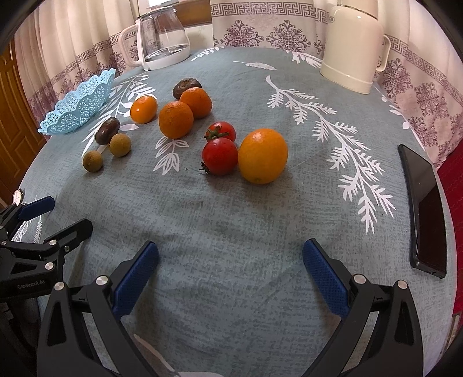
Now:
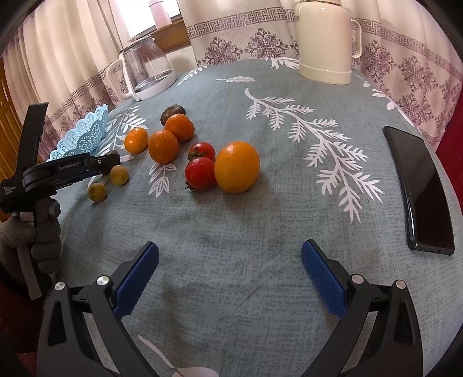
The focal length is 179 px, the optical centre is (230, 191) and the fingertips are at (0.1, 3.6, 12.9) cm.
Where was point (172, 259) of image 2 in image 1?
[181, 253]
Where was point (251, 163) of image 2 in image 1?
[280, 155]
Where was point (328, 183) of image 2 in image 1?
[349, 189]
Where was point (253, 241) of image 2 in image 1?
[274, 241]
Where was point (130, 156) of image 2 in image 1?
[134, 126]
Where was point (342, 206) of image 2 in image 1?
[360, 215]
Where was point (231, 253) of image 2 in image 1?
[249, 251]
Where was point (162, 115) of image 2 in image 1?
[176, 87]
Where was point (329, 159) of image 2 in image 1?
[351, 165]
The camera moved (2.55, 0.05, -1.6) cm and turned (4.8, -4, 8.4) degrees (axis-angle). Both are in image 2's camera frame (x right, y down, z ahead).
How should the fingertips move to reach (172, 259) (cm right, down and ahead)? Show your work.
Same point in image 1: (181, 253)
Lens distortion: too large to triangulate
Estimated depth: about 12.3 cm
Right of the camera: about -4.4 cm
Down from the camera: about 5.2 cm
From the fingertips = (right, down, depth) - fingertips = (-4.4, 5.2, 12.3) - (0.1, 3.6, 12.9) = (-4.5, 1.6, -0.6) cm
Between the fingers? maybe
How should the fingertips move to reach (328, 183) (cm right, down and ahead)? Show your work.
Same point in image 1: (349, 189)
Lens distortion: too large to triangulate
Estimated depth: about 13.6 cm
Right of the camera: about 8.4 cm
Down from the camera: about -0.7 cm
From the fingertips = (right, down, depth) - fingertips = (8.4, -0.7, 13.6) - (0.1, 3.6, 12.9) = (8.3, -4.3, 0.7) cm
Between the fingers? no
